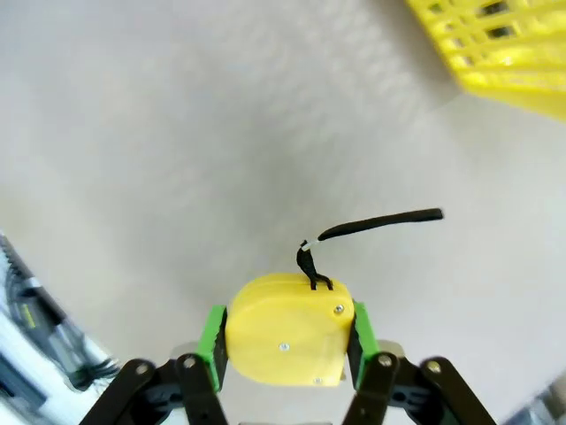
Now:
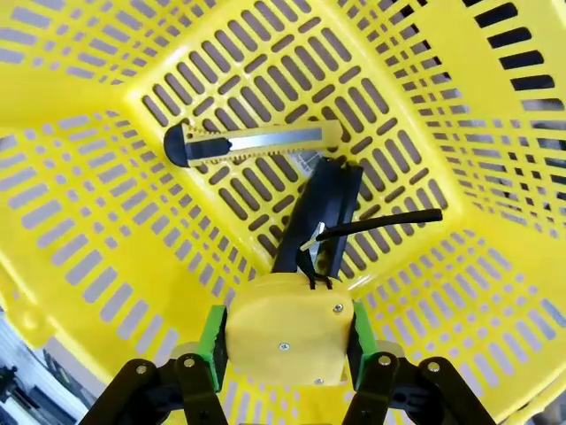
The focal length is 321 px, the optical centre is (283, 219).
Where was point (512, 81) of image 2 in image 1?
out of view
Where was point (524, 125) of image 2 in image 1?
out of view
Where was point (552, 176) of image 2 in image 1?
out of view
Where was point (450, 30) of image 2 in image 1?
out of view
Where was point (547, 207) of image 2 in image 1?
out of view
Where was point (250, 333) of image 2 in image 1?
moved
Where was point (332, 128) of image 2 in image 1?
out of view
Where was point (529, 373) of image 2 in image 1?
out of view
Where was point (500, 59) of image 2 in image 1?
out of view
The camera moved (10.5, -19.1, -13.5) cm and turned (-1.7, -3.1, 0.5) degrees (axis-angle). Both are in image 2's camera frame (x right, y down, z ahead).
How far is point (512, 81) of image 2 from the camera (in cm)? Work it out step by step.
Same point in image 1: out of view, so can't triangulate
Depth by eye ≈ 12.0 cm
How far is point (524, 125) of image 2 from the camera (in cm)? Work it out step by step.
Same point in image 1: out of view, so can't triangulate
Depth by eye ≈ 13.2 cm
